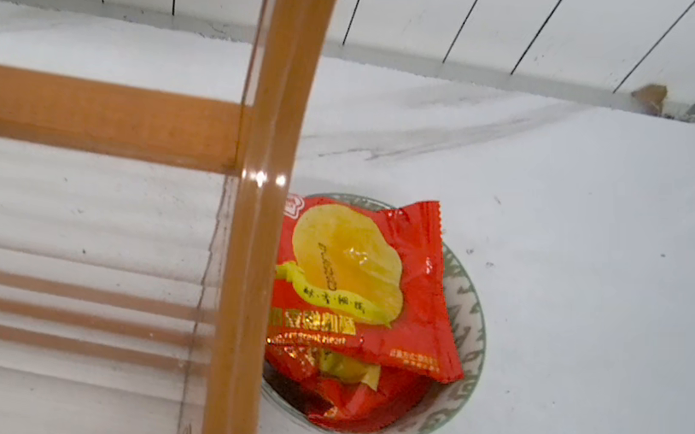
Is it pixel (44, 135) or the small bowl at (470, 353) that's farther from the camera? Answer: the small bowl at (470, 353)
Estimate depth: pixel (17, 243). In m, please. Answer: 0.293 meters
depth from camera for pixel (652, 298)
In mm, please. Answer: 408 millimeters
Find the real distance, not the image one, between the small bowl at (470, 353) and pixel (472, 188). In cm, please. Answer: 14.8 centimeters
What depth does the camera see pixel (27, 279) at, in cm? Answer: 28.3 centimeters
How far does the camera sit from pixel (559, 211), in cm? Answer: 42.5 centimeters
